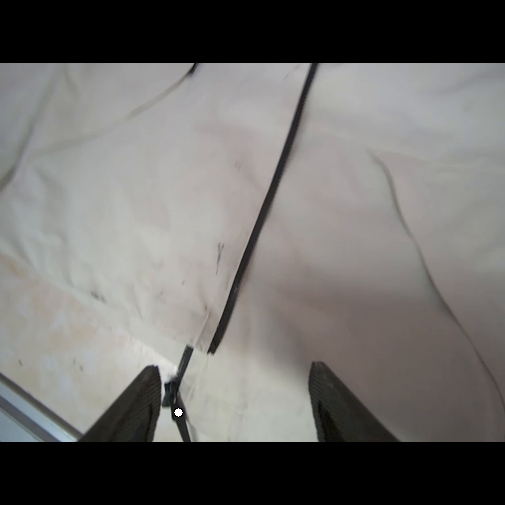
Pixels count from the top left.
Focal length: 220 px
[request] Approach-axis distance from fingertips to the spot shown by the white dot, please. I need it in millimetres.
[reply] 52mm
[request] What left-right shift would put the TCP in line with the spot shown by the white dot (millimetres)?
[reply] 46mm left
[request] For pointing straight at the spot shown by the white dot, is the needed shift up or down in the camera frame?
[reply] Down
